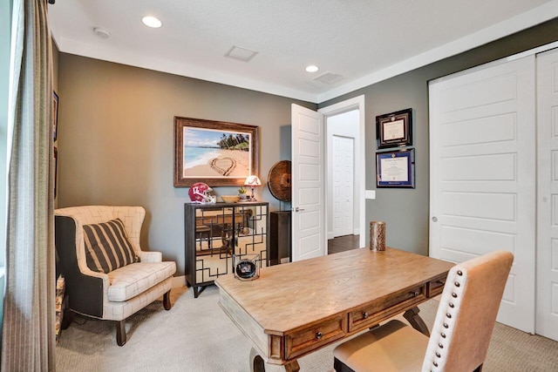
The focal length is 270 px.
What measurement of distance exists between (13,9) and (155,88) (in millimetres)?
1689

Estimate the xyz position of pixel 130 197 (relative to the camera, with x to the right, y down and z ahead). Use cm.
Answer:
(-165, 13, 297)

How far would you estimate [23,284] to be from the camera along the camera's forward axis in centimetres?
136

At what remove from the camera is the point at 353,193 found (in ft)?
21.7

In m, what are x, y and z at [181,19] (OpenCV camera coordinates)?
(-0.83, -1.43, 2.29)

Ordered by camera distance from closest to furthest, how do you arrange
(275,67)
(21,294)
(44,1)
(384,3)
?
(21,294) → (44,1) → (384,3) → (275,67)

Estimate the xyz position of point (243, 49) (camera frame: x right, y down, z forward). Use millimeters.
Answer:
(-371, -1439, 2812)

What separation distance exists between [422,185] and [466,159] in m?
0.50

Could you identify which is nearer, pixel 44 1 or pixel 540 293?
pixel 44 1

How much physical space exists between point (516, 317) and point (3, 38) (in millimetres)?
4089

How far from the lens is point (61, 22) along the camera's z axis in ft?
7.73

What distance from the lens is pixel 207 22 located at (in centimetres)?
233

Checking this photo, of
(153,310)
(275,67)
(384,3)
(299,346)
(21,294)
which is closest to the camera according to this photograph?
(299,346)

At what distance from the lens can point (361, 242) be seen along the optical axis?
3551 millimetres

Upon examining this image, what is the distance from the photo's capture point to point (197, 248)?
2.94 m

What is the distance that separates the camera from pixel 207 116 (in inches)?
134

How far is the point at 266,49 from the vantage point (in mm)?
2820

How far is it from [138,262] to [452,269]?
2.67m

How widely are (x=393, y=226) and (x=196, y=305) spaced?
2.39 meters

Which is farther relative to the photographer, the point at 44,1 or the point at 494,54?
the point at 494,54

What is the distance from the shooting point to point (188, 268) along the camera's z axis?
3074mm

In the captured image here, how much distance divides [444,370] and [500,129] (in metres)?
2.31
